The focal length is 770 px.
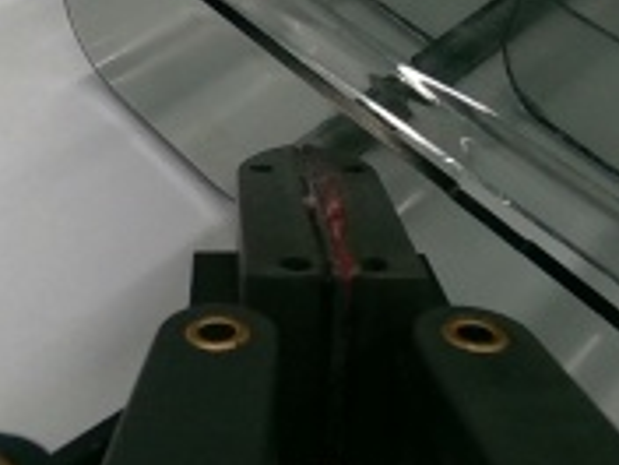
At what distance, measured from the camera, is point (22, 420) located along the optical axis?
0.386 feet

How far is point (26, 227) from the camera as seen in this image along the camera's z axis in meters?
0.135

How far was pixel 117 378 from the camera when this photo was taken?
0.405ft

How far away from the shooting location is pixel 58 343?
0.125 m

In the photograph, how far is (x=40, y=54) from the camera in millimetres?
157

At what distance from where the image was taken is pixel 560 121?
0.535 ft

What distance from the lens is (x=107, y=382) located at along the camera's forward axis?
12.3 cm

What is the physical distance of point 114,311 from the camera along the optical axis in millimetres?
129

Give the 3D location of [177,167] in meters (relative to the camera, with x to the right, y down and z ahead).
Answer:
(-0.026, -0.013, 0.146)

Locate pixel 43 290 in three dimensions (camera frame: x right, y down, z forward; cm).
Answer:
(-4.6, 1.0, 12.9)

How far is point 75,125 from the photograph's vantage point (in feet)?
0.487
